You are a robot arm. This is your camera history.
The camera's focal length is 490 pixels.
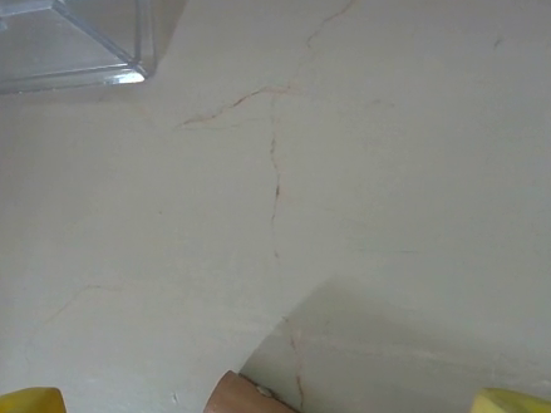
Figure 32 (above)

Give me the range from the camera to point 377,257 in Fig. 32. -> About 0.163 metres
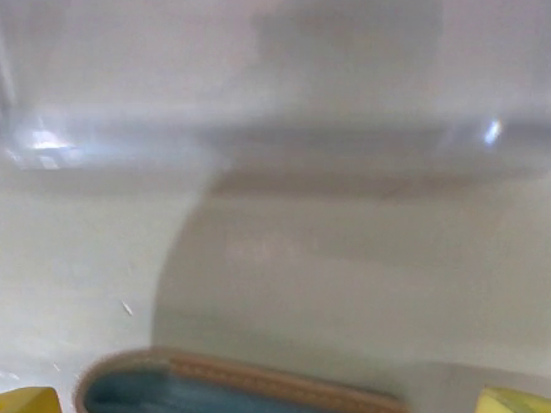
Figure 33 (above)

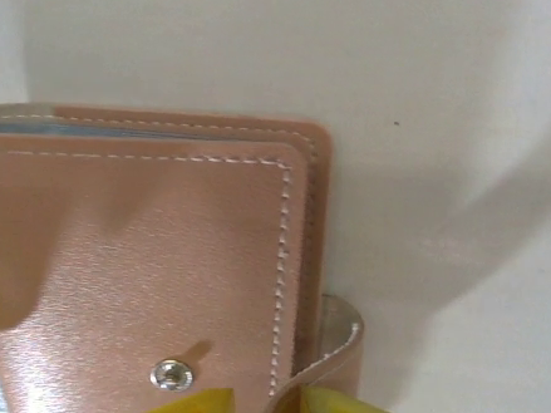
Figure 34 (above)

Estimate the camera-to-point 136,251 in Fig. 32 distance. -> About 0.201 metres
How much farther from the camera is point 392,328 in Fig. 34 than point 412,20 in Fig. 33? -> 0.032 metres
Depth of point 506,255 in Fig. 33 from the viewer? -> About 0.095 metres
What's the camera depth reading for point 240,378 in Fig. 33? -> About 0.114 metres
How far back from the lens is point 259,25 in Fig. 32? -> About 0.167 metres
